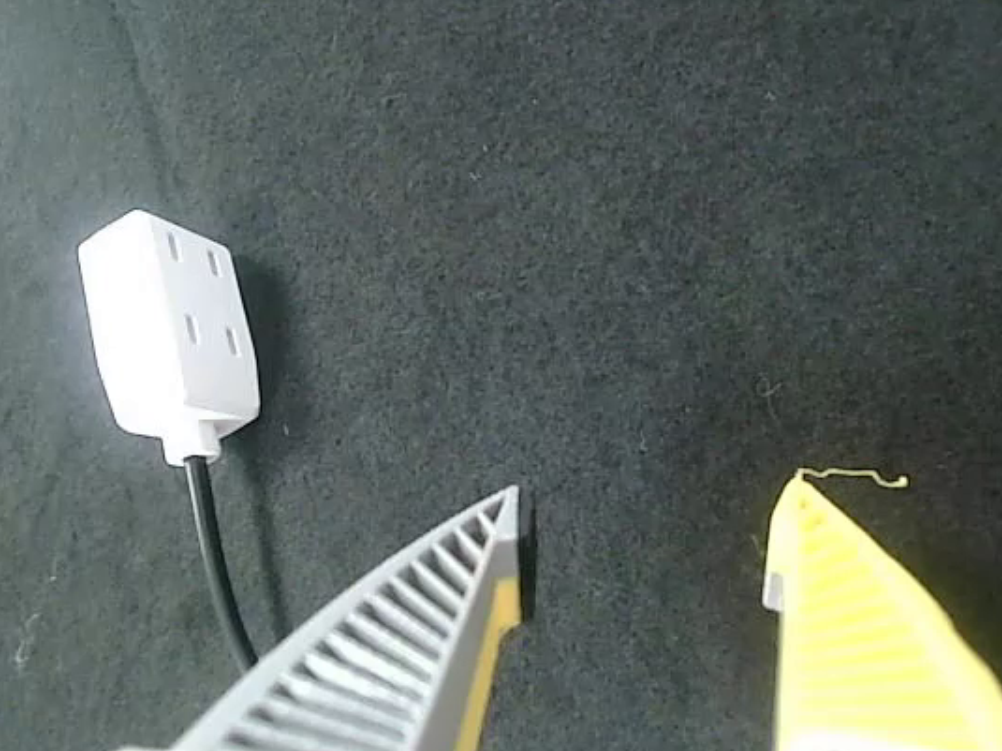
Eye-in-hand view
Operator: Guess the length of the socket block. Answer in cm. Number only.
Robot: 5.7
